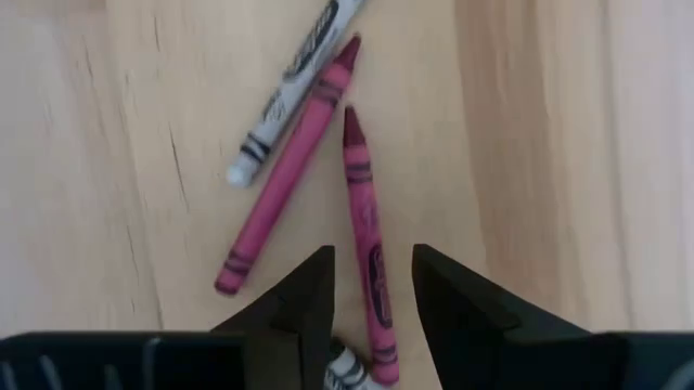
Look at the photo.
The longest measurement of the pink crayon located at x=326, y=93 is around 9 cm.
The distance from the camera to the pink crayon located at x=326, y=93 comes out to 11 cm.
